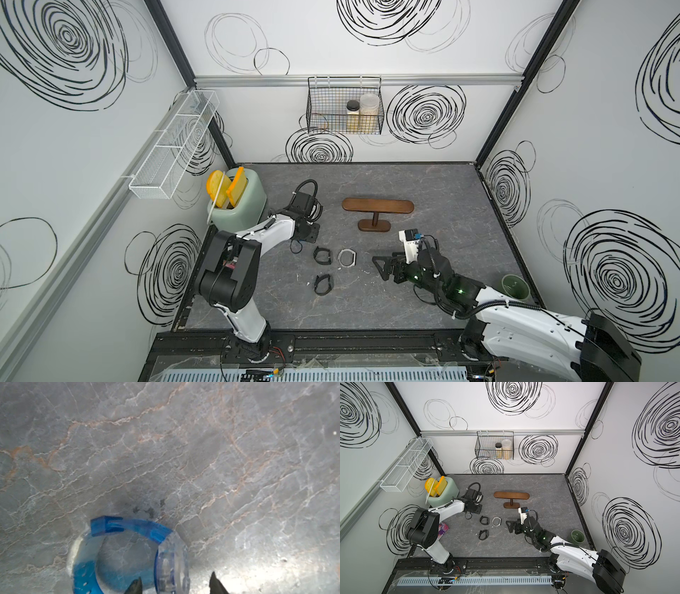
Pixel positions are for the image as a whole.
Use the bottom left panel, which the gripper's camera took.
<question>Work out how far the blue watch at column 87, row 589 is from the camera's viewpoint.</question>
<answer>11.4 centimeters.</answer>
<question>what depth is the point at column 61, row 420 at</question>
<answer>12.8 centimeters.</answer>
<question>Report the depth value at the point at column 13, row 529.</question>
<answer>13.3 centimeters.</answer>
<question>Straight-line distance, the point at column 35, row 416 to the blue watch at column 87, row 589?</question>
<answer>12.4 centimeters.</answer>
